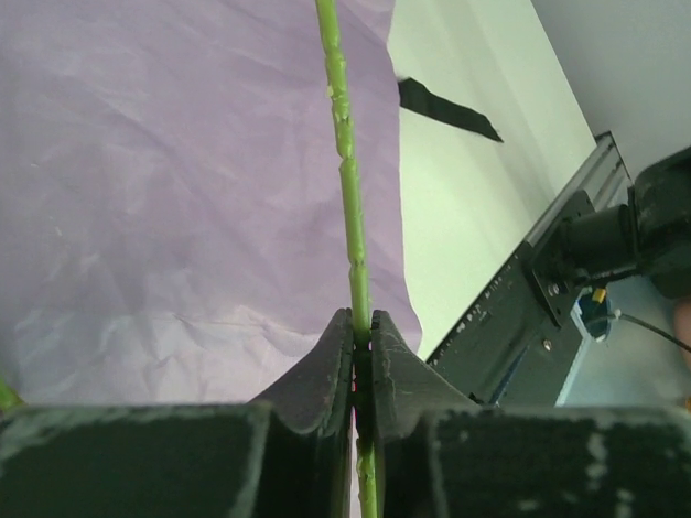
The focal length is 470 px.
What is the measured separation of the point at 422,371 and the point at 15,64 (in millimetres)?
208

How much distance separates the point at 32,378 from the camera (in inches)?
6.80

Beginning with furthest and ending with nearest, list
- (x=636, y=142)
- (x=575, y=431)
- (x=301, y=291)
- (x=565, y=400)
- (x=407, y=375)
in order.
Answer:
(x=636, y=142)
(x=565, y=400)
(x=301, y=291)
(x=407, y=375)
(x=575, y=431)

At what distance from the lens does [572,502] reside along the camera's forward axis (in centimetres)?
2.9

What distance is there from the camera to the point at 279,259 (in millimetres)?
251

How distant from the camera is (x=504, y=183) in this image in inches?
17.33

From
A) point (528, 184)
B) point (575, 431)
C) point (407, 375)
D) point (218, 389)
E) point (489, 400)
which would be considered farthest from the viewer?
point (528, 184)

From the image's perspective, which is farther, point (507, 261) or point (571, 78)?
point (571, 78)

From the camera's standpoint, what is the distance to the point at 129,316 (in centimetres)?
19.8

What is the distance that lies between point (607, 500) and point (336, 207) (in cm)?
26.4

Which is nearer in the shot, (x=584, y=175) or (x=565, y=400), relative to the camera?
(x=565, y=400)

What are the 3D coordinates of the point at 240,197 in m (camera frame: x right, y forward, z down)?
(-0.054, 0.248, -0.032)

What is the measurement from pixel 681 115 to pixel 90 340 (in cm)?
74.4

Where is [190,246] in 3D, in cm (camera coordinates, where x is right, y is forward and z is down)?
(-7.2, 22.2, -0.6)

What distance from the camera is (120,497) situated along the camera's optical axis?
3.1 centimetres

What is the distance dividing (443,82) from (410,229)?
0.536 ft

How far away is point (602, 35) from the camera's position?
635mm

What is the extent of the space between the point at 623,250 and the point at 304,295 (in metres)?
0.32

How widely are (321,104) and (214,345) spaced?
0.550 feet

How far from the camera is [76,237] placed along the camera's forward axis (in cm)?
19.3

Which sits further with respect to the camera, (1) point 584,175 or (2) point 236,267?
(1) point 584,175

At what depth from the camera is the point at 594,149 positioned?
0.63 meters

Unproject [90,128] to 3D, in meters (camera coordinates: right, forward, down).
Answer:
(-0.110, 0.209, -0.056)
